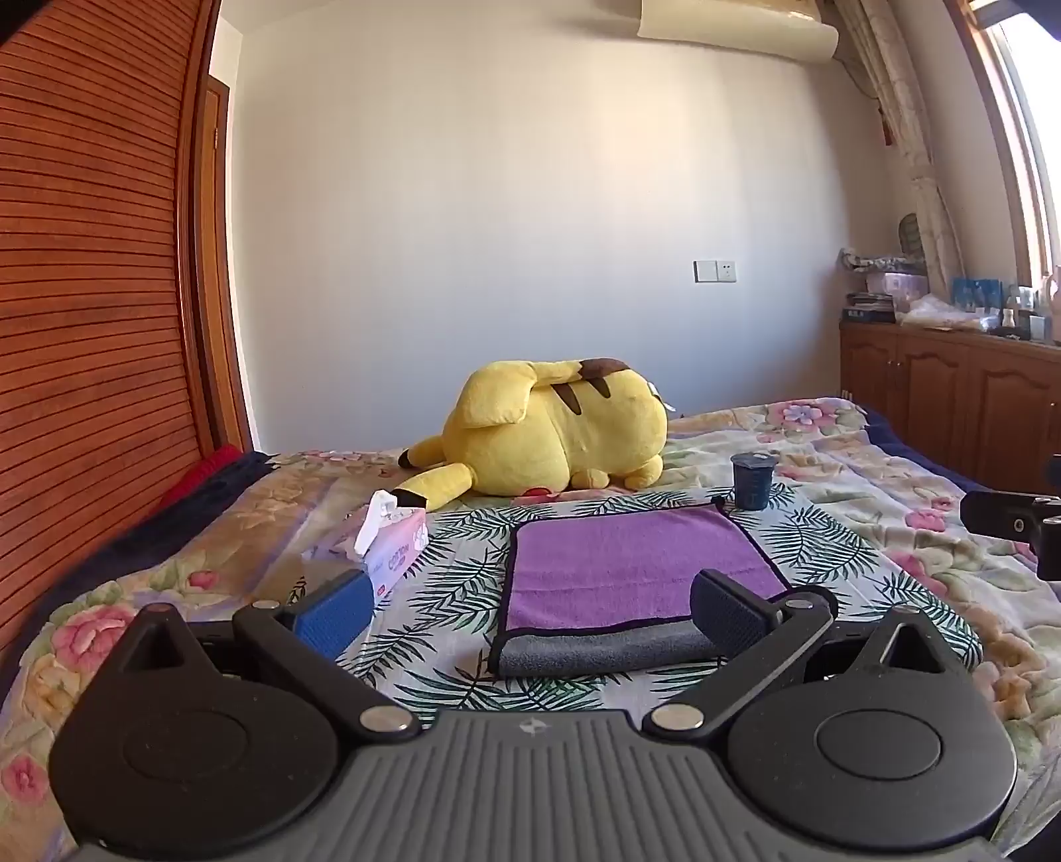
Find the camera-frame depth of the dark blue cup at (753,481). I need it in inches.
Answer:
24.4 in
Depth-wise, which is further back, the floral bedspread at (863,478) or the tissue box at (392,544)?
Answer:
The floral bedspread
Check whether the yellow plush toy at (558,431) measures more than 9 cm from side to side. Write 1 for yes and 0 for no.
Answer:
1
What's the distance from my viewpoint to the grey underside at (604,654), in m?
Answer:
0.360 m
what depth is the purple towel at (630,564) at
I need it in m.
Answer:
0.520 m
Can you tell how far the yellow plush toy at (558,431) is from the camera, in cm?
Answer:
81.1 cm
